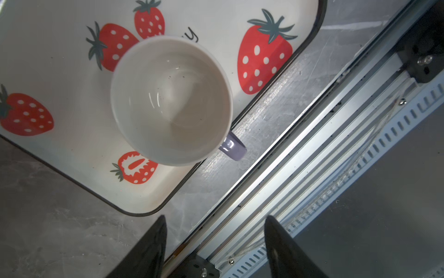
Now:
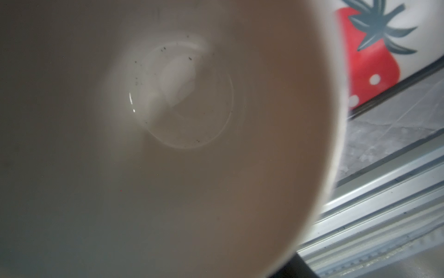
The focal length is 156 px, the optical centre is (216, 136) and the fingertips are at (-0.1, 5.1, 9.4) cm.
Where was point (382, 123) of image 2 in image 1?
[302, 79]
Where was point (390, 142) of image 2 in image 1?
[312, 89]
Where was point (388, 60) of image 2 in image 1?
[285, 44]
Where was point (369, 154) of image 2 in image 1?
[303, 100]
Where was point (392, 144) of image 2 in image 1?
[314, 90]
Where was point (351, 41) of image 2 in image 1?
[263, 40]
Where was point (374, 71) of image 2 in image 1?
[280, 51]
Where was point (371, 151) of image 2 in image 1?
[303, 98]
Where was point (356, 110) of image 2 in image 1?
[276, 74]
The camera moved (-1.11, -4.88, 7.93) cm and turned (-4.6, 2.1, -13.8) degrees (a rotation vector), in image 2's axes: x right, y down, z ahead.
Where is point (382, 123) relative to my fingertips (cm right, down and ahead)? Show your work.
Match in image 1: (302, 79)
Lens distortion: small
Corrected for the turn = (302, 79) rotated by (4.6, -2.1, 13.8) degrees = (310, 88)
Parallax in x = 310 − 382 = -72 px
Pixels from centre = 310 − 216 = 94 px
Depth = (focal length × move right − pixels from centre × move ahead) ÷ parallax = (156 × (-1.11) − 94 × 7.93) ÷ (-72) = (-173.16 − 745.42) ÷ (-72) = -918.58 ÷ (-72) = 12.8 cm
Right of the camera = (x − centre x) × depth ÷ focal length = (382 − 216) × 12.8 ÷ 156 = 13.6 cm
Down from the camera = (y − centre y) × depth ÷ focal length = (123 − 136) × 12.8 ÷ 156 = -1.1 cm
From the fingertips = (right, down, depth) − fingertips = (13.6, -1.1, 12.8) − (-0.1, 5.1, 9.4) = (13.7, -6.2, 3.4) cm
Is that point where the fingertips would close? no
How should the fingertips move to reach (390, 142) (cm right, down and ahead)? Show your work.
Match in image 1: (312, 89)
Lens distortion: small
Corrected for the turn = (312, 89) rotated by (4.6, -2.1, 13.8) degrees = (316, 100)
Parallax in x = 316 − 390 = -74 px
Pixels from centre = 316 − 216 = 100 px
Depth = (focal length × move right − pixels from centre × move ahead) ÷ parallax = (156 × (-1.11) − 100 × 7.93) ÷ (-74) = (-173.16 − 793) ÷ (-74) = -966.16 ÷ (-74) = 13.1 cm
Right of the camera = (x − centre x) × depth ÷ focal length = (390 − 216) × 13.1 ÷ 156 = 14.6 cm
Down from the camera = (y − centre y) × depth ÷ focal length = (142 − 136) × 13.1 ÷ 156 = 0.5 cm
From the fingertips = (right, down, depth) − fingertips = (14.6, 0.5, 13.1) − (-0.1, 5.1, 9.4) = (14.7, -4.6, 3.7) cm
Is that point where the fingertips would close? no
